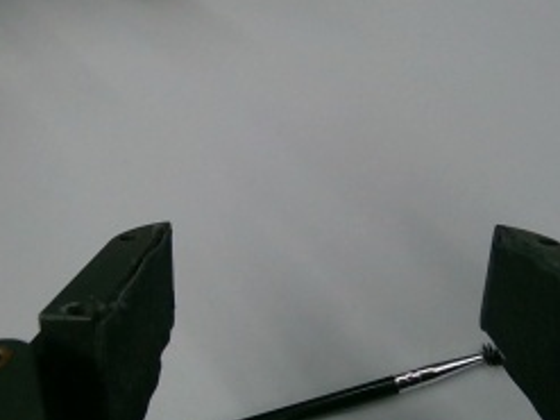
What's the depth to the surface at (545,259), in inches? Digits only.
3.2
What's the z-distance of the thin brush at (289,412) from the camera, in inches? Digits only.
6.3
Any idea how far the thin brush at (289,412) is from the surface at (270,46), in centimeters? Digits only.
18.7
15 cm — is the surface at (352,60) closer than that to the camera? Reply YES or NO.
NO.
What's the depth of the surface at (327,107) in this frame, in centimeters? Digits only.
23.4
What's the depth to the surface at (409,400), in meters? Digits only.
0.157
